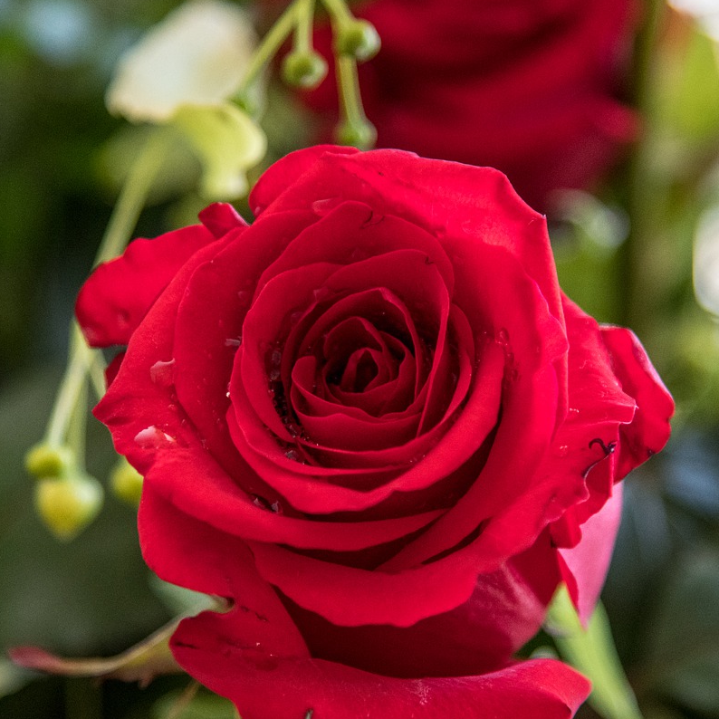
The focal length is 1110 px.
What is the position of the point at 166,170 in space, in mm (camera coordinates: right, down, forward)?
(-63, -61, 363)

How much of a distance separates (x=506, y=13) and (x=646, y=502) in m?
0.16

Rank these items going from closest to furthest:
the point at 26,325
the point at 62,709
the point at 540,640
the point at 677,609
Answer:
the point at 540,640 → the point at 677,609 → the point at 62,709 → the point at 26,325

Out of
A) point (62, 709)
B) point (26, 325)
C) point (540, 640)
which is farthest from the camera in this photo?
point (26, 325)

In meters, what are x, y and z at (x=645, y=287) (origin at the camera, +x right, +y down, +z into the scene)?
(0.09, -0.02, 0.37)

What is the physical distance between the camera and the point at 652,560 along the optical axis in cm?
33

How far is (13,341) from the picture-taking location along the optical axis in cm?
44

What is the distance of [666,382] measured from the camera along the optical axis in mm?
387

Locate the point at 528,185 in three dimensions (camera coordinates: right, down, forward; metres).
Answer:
(0.05, -0.05, 0.34)

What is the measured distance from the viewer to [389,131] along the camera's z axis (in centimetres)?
33

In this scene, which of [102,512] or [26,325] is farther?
[26,325]

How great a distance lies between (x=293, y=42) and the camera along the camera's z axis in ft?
1.11

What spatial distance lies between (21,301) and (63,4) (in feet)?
0.38

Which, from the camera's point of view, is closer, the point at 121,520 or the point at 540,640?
the point at 540,640

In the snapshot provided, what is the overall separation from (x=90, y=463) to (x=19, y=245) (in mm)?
162

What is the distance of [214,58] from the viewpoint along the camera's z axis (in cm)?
28

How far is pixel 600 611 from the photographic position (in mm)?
298

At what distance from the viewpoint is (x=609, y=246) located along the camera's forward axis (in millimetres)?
393

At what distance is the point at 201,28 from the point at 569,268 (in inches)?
6.2

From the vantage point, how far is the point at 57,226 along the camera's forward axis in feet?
1.43

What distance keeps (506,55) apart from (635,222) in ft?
0.23

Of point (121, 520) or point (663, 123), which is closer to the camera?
point (121, 520)

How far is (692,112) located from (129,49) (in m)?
0.21
